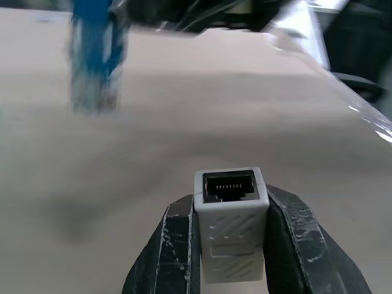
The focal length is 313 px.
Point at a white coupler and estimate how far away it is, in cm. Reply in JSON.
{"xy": [231, 202], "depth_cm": 8.3}
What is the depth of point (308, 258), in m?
0.064
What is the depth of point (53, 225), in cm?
12.4
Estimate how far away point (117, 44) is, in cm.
8.1
